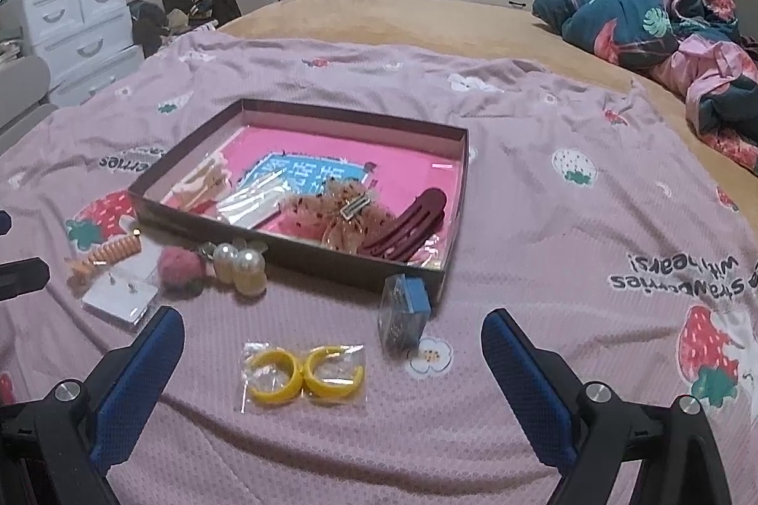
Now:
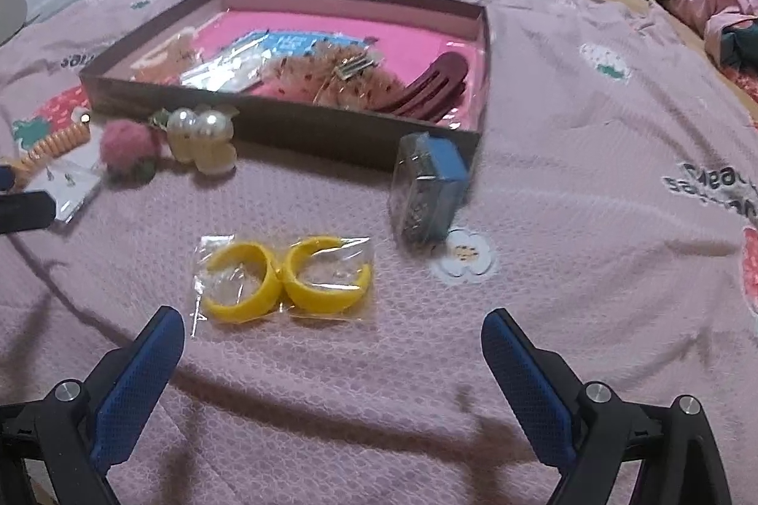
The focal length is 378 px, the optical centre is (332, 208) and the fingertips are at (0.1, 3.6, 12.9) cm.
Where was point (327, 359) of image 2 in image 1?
[333, 427]
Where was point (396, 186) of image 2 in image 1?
[383, 308]
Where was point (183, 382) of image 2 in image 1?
[235, 441]
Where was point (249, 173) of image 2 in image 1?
[276, 294]
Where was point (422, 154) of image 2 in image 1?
[399, 292]
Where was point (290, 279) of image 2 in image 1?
[308, 376]
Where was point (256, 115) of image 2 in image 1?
[280, 249]
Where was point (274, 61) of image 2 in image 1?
[292, 196]
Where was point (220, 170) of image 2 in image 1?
[255, 292]
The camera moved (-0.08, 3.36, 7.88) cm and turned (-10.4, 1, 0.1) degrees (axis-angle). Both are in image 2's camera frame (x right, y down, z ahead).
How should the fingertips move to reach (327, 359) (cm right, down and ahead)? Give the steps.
Match in image 1: (333, 427)
Lens distortion: too large to triangulate
Estimated depth ≈ 13.7 cm
Right of the camera ≈ -0.2 cm
Down from the camera ≈ 5.8 cm
From the fingertips = (right, down, depth) − fingertips = (-0.2, 5.8, 13.7) − (0.1, 3.6, 12.9) = (-0.3, 2.2, 0.8) cm
Is that point where the fingertips would close? no
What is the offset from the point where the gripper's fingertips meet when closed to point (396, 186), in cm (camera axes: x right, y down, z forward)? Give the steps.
Match in image 1: (383, 308)
Lens distortion: too large to triangulate
Estimated depth ≈ 17.9 cm
Right of the camera = (x − centre x) × depth ÷ focal length = (396 − 332) × 17.9 ÷ 378 = 3.0 cm
Down from the camera = (y − centre y) × depth ÷ focal length = (186 − 208) × 17.9 ÷ 378 = -1.0 cm
From the fingertips = (right, down, depth) − fingertips = (3.0, -1.0, 17.9) − (0.1, 3.6, 12.9) = (2.9, -4.6, 5.0) cm
Is that point where the fingertips would close? no
